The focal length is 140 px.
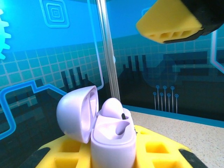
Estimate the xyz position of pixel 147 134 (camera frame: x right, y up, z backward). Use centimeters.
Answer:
(1.9, -2.8, -7.4)

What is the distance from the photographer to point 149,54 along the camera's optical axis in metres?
0.678

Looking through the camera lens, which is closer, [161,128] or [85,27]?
[161,128]

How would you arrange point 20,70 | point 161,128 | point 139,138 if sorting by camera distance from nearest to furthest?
point 139,138 → point 20,70 → point 161,128

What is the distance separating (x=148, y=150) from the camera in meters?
0.067

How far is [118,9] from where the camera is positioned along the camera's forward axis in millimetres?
700

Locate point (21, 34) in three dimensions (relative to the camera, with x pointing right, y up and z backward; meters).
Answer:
(-0.313, 0.169, -0.466)

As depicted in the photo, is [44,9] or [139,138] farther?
[44,9]

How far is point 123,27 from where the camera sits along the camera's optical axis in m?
0.714

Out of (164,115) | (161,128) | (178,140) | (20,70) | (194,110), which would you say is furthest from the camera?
(164,115)

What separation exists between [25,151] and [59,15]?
54.7 cm

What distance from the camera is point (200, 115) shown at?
0.623m

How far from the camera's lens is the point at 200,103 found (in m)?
0.608

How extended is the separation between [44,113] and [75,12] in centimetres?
47.5

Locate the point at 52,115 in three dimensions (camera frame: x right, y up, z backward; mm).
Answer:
(-248, -133, -567)

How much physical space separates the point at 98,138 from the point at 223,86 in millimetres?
660

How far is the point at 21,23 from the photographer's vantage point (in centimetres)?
46.4

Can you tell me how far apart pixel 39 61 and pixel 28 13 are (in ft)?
0.563

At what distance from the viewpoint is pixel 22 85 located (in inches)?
18.73

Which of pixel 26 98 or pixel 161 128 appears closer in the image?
pixel 26 98

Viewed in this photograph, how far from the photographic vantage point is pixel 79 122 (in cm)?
5.5

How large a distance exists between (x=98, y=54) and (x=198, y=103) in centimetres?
55.2

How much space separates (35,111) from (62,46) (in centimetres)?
28.7
